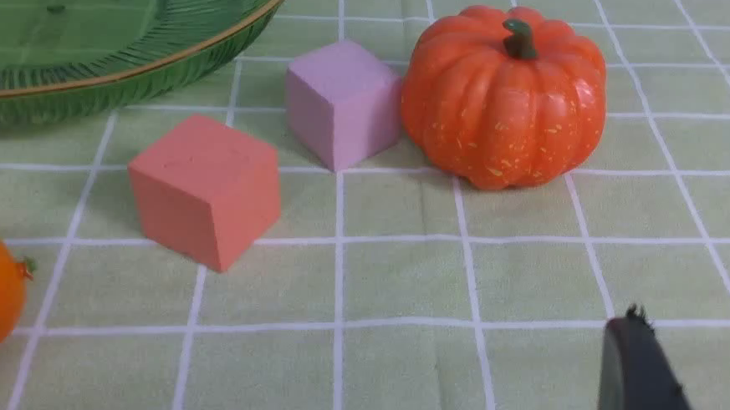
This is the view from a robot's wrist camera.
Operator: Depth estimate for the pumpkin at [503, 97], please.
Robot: 10.8 inches
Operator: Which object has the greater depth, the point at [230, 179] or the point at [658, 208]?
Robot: the point at [658, 208]
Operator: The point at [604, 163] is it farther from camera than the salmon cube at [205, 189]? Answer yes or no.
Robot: yes
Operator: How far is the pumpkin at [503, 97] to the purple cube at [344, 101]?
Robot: 2.4 inches
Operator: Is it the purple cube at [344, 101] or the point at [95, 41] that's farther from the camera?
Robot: the point at [95, 41]
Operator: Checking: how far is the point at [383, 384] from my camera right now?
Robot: 9.6 inches
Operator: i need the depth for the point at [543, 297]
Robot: 10.6 inches
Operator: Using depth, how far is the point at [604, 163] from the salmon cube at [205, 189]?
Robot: 6.7 inches
